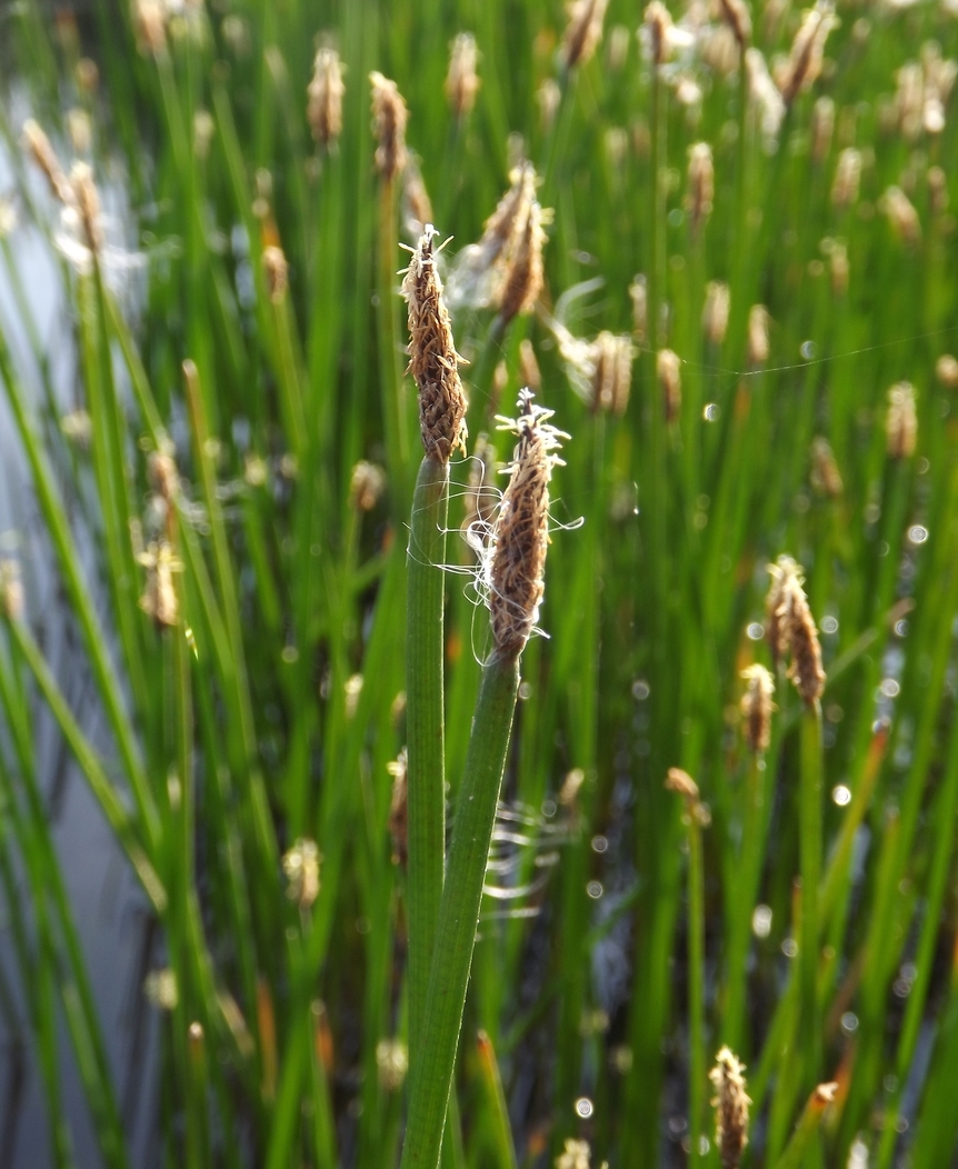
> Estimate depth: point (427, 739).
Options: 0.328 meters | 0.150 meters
0.150 meters
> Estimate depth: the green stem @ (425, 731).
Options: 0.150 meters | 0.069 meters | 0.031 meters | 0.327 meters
0.150 meters
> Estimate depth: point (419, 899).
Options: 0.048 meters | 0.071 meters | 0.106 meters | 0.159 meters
0.159 meters
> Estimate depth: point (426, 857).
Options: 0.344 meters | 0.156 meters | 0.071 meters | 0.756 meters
0.156 meters
